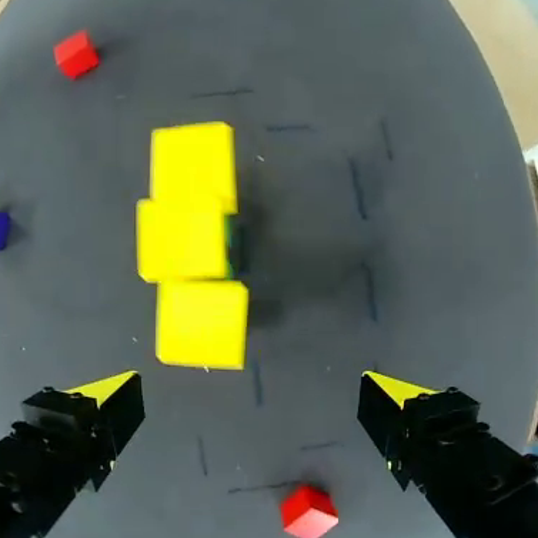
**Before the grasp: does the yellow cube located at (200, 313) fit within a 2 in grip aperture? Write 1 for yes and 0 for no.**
1

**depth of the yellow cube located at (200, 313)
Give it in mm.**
The yellow cube located at (200, 313) sits about 104 mm away.

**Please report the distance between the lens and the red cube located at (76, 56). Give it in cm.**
It's 17.3 cm away.

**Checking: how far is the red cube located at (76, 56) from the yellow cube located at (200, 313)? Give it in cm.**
It's about 25.2 cm.

